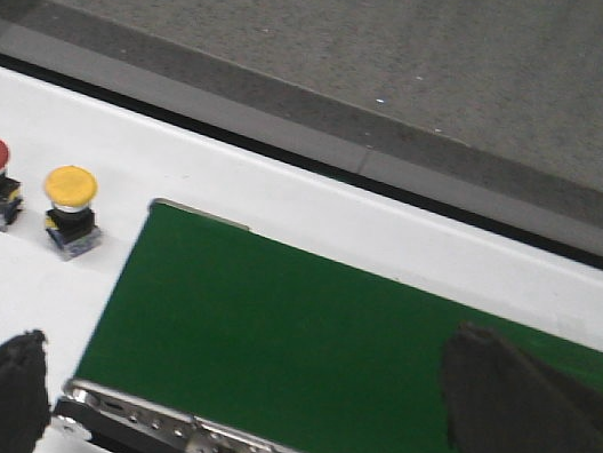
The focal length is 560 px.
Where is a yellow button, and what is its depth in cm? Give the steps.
Pixel: (70, 184)
Edge pixels: (45, 186), (96, 186)
Size in the image = 96 - 45 = 51 px
True size ≈ 3.6 cm
Depth = focal length · true size / size in the image = 560 · 3.6 / 51 = 39.5 cm
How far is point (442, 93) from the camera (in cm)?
55.4
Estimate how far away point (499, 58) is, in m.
0.619
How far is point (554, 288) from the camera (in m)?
0.555
